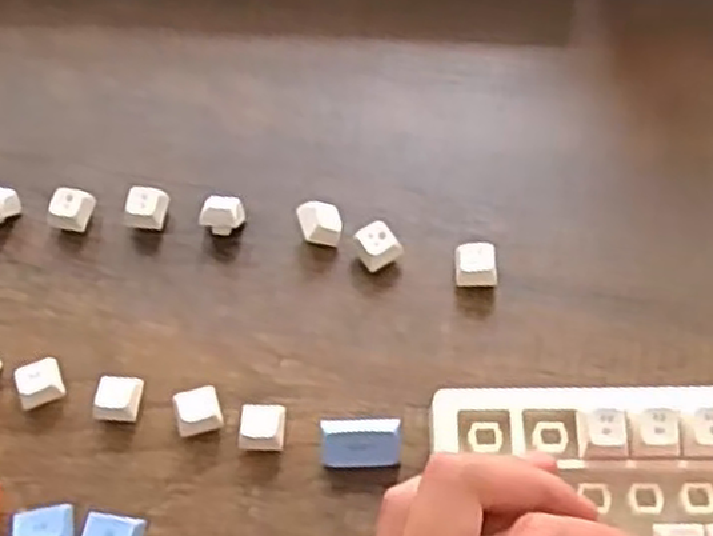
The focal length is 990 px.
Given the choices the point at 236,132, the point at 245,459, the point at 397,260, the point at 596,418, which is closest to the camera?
the point at 596,418

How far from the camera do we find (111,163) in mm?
490

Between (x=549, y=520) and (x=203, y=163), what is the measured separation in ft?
0.840

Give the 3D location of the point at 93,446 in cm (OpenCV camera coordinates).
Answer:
(-10.9, 7.3, 41.0)

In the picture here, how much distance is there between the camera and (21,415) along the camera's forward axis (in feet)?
1.373

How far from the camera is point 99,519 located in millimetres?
381

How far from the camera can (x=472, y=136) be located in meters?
0.493

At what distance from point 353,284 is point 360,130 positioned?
9.2cm

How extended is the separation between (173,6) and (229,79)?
0.069m

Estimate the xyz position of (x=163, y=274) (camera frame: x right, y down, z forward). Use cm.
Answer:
(-8.9, 0.3, 45.6)

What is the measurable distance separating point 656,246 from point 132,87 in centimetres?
27.8

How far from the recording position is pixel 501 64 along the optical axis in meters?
0.516

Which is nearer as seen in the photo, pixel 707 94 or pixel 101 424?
pixel 101 424

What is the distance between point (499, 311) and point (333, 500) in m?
0.112

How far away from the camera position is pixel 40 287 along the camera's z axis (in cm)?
45.1

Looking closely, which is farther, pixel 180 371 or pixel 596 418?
pixel 180 371

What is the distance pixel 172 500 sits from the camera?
0.394m

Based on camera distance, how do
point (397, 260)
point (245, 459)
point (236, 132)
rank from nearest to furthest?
1. point (245, 459)
2. point (397, 260)
3. point (236, 132)

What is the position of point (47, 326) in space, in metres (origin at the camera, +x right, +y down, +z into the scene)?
(-0.137, 0.026, 0.439)

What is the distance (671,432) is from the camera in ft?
1.200

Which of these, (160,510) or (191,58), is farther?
(191,58)

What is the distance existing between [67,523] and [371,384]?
133 millimetres

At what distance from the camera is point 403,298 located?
44.0cm
